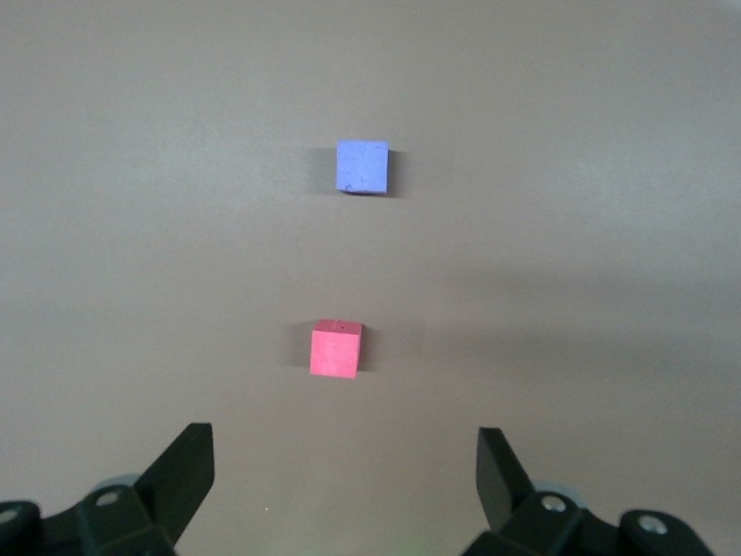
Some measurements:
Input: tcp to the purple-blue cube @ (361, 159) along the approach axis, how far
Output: ~39.1 cm
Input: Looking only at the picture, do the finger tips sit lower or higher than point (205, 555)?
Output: higher
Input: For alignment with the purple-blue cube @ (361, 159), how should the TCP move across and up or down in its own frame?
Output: left 0.5 cm, up 17.7 cm
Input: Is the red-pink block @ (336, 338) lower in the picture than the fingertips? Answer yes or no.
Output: no
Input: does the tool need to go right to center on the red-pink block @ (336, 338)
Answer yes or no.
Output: no
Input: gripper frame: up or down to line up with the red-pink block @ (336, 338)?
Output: down
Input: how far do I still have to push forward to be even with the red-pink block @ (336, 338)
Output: ~40.6 cm
